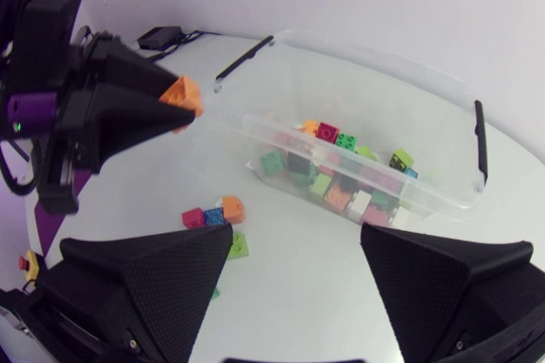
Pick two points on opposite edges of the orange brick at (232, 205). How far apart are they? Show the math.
Real size ≈ 3.9 cm
Opposite edges: (231, 195), (234, 222)
Size in pixels = sqrt((234 - 231)^2 + (222 - 195)^2) = 27 px
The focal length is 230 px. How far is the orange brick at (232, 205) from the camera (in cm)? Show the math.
Depth = focal length * real size / size in pixels = 230 * 3.9 / 27 = 33.2 cm
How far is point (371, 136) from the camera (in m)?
0.357
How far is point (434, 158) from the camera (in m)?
0.282
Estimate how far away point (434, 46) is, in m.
0.389
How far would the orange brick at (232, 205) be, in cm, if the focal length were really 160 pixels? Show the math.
Depth = focal length * real size / size in pixels = 160 * 3.9 / 27 = 23.1 cm
